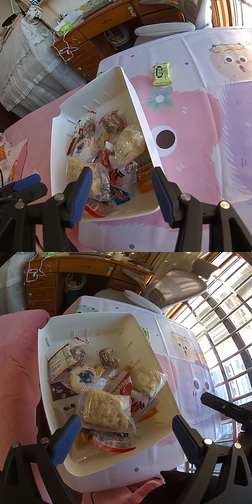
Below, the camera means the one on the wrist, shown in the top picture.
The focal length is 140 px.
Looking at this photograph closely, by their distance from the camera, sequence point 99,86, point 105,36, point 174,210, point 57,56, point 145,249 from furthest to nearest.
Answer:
point 105,36, point 57,56, point 99,86, point 145,249, point 174,210

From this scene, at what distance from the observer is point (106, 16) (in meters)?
0.837

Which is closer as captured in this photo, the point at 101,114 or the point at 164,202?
the point at 164,202

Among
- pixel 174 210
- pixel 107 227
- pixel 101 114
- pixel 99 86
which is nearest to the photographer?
pixel 174 210

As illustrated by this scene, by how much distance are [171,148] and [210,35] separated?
40.6 cm

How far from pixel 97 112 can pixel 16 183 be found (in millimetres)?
298

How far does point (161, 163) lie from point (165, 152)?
0.024 metres

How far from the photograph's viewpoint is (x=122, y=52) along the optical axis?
499 mm

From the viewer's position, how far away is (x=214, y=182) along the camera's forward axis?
0.666 ft

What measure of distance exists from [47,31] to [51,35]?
0.082 meters

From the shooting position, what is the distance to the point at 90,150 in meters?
0.288

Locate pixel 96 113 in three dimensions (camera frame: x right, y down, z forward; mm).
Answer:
(-84, -36, 388)

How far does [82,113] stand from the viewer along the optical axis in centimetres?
43.0

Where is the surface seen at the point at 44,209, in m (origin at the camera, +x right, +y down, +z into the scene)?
(-0.048, 0.048, 0.062)

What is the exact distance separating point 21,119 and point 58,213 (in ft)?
4.988

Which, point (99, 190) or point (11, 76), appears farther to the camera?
point (11, 76)

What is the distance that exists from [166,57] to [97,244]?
0.548m

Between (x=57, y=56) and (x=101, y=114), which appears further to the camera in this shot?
(x=57, y=56)

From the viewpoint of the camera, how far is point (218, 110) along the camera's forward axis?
0.250 m

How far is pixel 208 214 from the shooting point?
0.202 feet

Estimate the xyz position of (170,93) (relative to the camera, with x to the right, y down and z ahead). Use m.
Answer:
(0.108, -0.080, 0.324)

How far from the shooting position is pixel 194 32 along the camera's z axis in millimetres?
370

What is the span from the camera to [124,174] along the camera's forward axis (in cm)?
23.2
